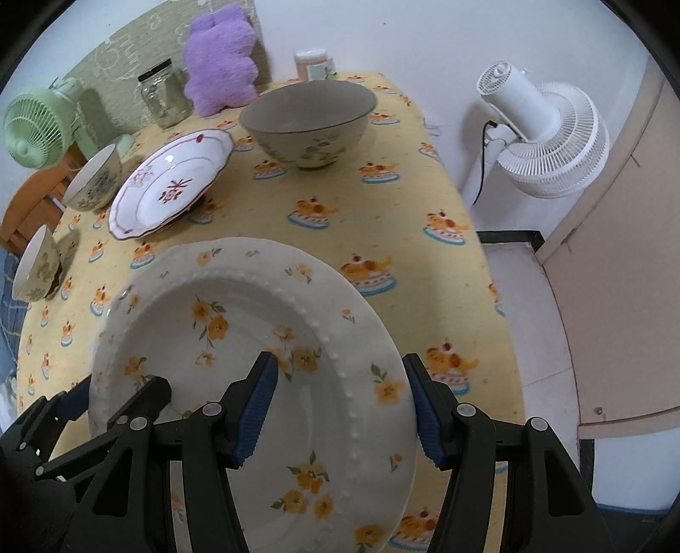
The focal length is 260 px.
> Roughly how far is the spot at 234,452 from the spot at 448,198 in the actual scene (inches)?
9.7 in
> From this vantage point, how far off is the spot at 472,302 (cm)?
17.5 cm
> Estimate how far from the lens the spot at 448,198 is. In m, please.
0.219 m
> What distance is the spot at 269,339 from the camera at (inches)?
5.0 in
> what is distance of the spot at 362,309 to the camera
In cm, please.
10.8 cm
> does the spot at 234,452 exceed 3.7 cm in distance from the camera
yes
